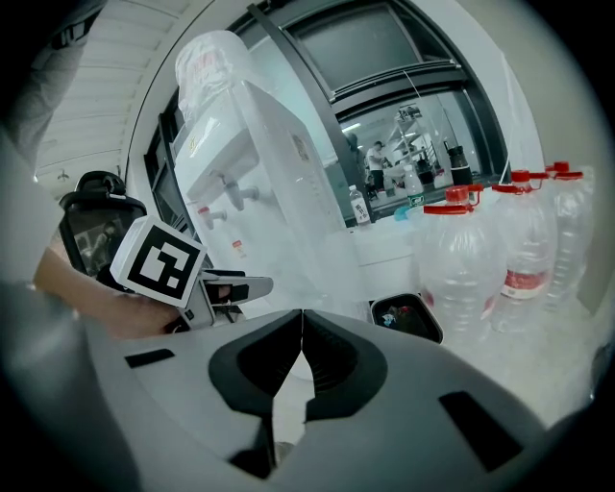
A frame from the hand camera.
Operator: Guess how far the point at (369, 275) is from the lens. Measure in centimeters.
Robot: About 57.8 centimeters.
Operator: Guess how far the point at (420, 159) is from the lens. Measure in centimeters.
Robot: About 75.0 centimeters.
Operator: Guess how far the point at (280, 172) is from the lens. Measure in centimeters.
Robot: About 19.2 centimeters.
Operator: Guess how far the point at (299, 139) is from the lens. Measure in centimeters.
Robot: About 28.2 centimeters.
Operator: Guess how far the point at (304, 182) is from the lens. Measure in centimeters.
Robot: About 25.2 centimeters.
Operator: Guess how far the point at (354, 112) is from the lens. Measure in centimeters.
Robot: About 62.4 centimeters.
